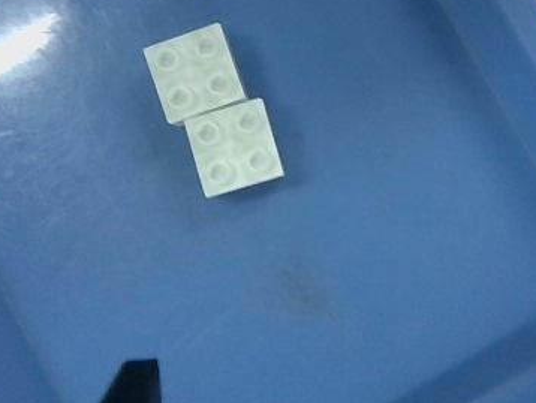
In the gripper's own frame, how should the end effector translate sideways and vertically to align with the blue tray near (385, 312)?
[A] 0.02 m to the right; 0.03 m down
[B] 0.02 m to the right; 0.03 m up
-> A
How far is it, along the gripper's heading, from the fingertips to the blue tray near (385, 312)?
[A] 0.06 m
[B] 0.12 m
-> B
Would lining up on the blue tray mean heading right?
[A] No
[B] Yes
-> B
